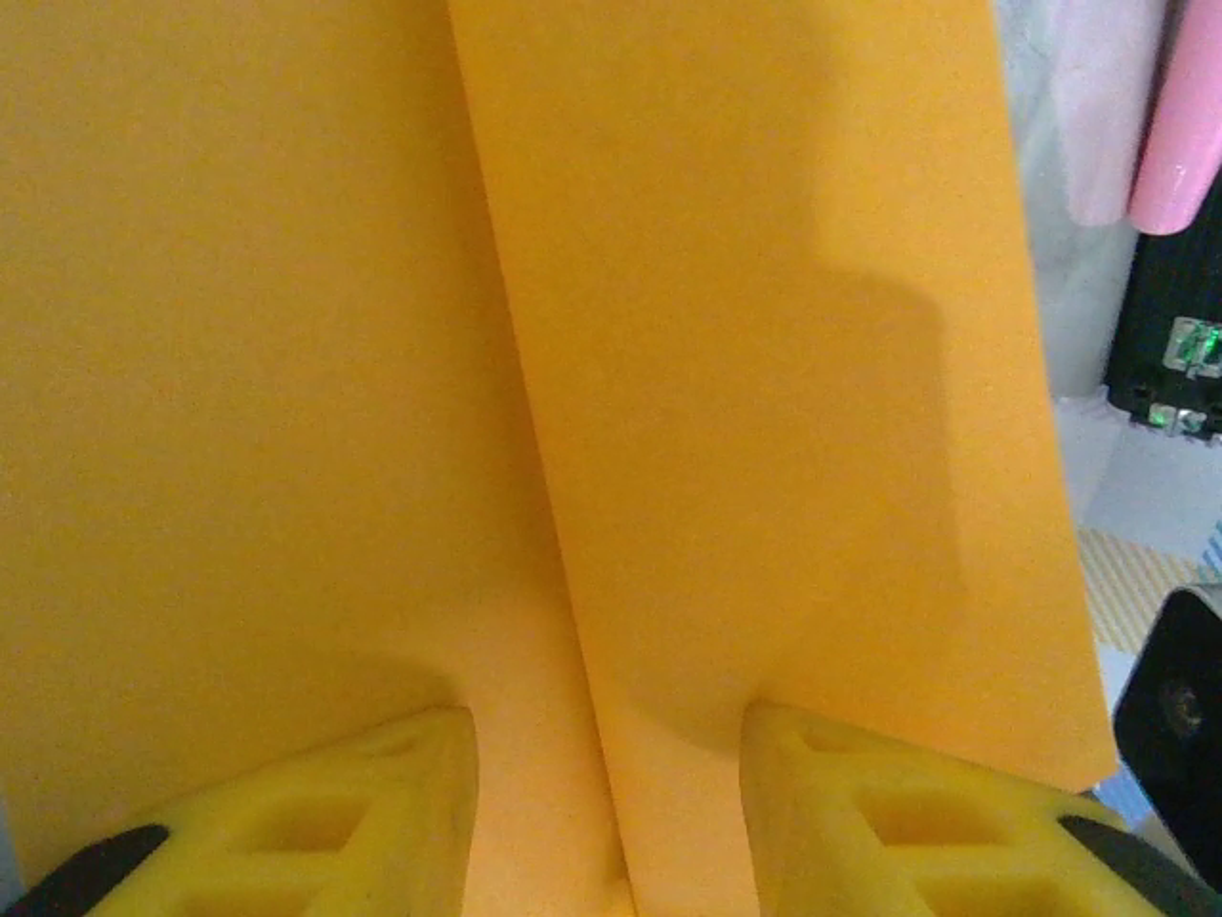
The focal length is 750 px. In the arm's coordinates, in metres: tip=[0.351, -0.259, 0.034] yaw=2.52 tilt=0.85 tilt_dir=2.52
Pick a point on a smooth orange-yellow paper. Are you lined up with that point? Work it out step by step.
Smooth orange-yellow paper: pixel (753, 201)
Spot straight below the gripper: (532, 696)
Error right in the image ~ 0.020 m
Error up in the image ~ 0.063 m
Image right, in the arm's axes = (cos(yaw), sin(yaw)) = (cos(2.52), sin(2.52)) = (-0.813, 0.582)
Image up, in the arm's axes = (-sin(yaw), cos(yaw)) = (-0.582, -0.813)
Move = error right * image right + error up * image up = 0.020 * (-0.813, 0.582) + 0.063 * (-0.582, -0.813) = (-0.053, -0.040) m
New position = tip + move = (0.351, -0.259) + (-0.053, -0.040) = (0.298, -0.299) m
Length of the move = sqrt((-0.053)**2 + (-0.040)**2) = 0.066 m
Lined up (within 0.02 m)? 0.066 >= 0.02, so no
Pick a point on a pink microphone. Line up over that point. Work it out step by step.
Pink microphone: pixel (1180, 161)
Spot straight below the gripper: (532, 696)
Error right in the image ~ 0.299 m
Error up in the image ~ 0.051 m
Image right, in the arm's axes = (cos(yaw), sin(yaw)) = (cos(2.52), sin(2.52)) = (-0.813, 0.582)
Image up, in the arm's axes = (-sin(yaw), cos(yaw)) = (-0.582, -0.813)
Move = error right * image right + error up * image up = 0.299 * (-0.813, 0.582) + 0.051 * (-0.582, -0.813) = (-0.273, 0.133) m
New position = tip + move = (0.351, -0.259) + (-0.273, 0.133) = (0.078, -0.126) m
Length of the move = sqrt((-0.273)**2 + 0.133**2) = 0.304 m
Lined up to begin with (within 0.02 m)? 0.304 >= 0.02, so no
